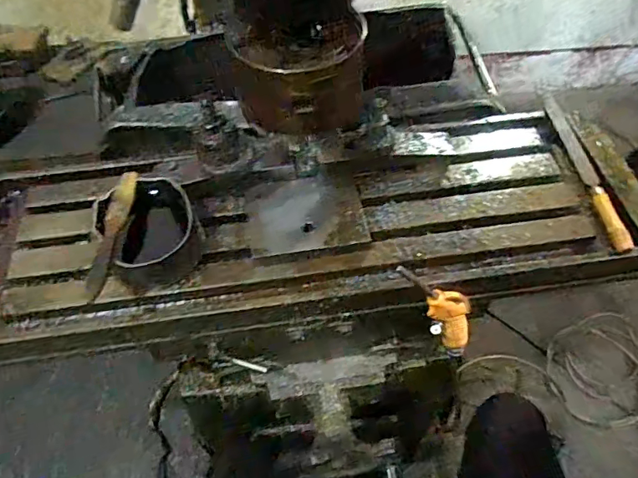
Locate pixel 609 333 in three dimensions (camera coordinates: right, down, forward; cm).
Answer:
(80.5, 26.1, 136.5)

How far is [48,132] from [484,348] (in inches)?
54.04

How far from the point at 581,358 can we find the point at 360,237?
1.130m

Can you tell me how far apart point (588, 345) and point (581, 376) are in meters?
0.090

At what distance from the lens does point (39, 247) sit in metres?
0.580

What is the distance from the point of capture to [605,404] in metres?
1.325

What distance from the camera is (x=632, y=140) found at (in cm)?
207.1

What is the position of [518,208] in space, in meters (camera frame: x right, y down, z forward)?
(0.236, -0.036, 0.584)

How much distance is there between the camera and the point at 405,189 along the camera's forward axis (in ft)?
1.932

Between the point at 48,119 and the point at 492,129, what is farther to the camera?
the point at 48,119

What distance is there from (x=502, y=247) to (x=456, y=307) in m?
0.088

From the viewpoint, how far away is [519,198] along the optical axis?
1.947ft

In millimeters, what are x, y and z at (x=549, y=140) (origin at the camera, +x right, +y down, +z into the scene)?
(310, -132, 661)

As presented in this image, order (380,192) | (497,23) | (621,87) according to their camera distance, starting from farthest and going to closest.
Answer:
(621,87) > (497,23) > (380,192)

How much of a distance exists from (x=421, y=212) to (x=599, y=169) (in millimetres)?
235

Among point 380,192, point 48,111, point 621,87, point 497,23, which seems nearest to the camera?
point 380,192

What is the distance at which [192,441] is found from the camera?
43.42 inches

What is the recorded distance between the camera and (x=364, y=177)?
0.580 m

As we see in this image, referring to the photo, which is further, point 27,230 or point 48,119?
point 48,119

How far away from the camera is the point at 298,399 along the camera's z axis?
62.9 centimetres

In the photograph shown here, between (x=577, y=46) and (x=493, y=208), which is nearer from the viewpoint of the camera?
(x=493, y=208)

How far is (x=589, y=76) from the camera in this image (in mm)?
1993

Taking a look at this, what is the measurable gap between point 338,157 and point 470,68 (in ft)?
0.954
